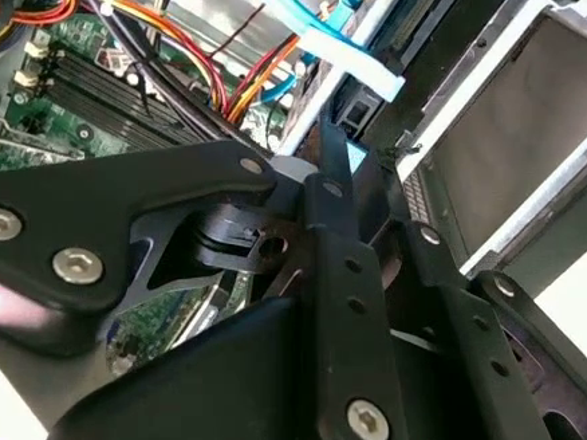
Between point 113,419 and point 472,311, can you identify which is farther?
point 472,311

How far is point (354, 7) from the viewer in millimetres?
224

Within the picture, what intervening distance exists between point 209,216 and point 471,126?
0.243 m

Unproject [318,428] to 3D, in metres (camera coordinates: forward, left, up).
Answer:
(0.062, -0.003, -0.024)

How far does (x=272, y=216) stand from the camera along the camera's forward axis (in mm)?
110

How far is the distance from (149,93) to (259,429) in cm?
28.3

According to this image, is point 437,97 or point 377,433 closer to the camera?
point 377,433

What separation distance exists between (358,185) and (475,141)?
16.6cm

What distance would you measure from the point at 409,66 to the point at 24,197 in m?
0.131

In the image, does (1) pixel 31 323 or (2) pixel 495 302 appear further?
(2) pixel 495 302

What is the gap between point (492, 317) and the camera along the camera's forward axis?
9.6cm

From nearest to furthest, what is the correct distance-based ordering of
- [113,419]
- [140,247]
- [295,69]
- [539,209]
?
[113,419] → [140,247] → [539,209] → [295,69]

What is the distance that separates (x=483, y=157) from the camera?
0.277 m

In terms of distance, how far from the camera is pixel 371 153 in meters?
0.156

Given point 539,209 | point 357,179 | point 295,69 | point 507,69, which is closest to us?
point 357,179

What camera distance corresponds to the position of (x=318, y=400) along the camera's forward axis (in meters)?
0.065

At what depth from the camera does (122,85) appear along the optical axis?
12.56 inches

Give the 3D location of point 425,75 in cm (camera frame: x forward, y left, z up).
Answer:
(17.2, -4.4, 4.8)

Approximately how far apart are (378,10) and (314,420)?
0.468ft

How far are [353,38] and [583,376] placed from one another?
0.407ft

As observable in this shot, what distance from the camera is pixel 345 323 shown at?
3.04 inches

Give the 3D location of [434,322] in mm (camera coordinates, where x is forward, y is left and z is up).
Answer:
(96, -26, -19)

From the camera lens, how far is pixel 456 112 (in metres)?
0.177
